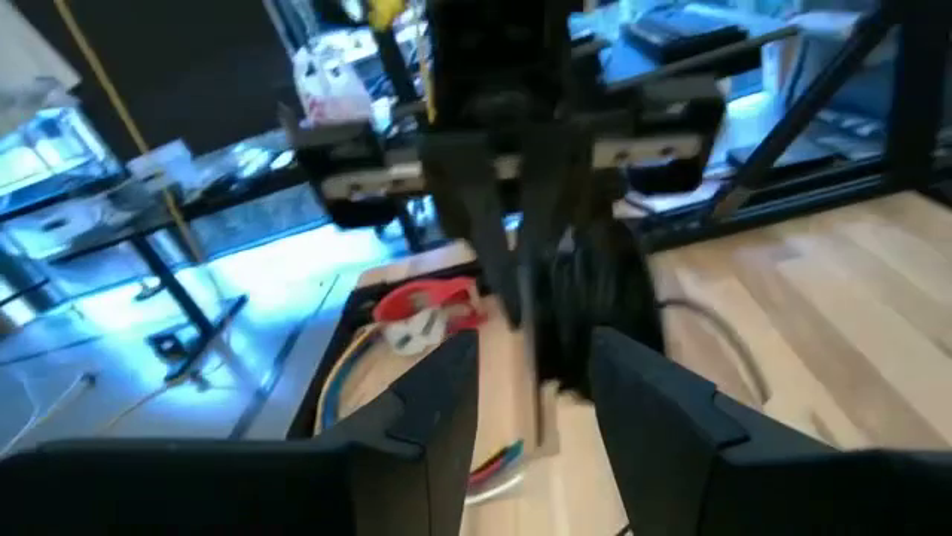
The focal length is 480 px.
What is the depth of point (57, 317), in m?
3.817
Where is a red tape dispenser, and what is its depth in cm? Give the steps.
Pixel: (432, 307)
Edges: (383, 331), (477, 289)
Size in the image = √((477 − 383)² + (331 − 289)²) = 103 px
Physical size ≈ 12.5 cm
Distance from the camera = focal length × physical size ÷ size in the image = 480 × 12.5 ÷ 103 = 58.3 cm
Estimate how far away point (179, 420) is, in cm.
216.7
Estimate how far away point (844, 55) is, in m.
0.497
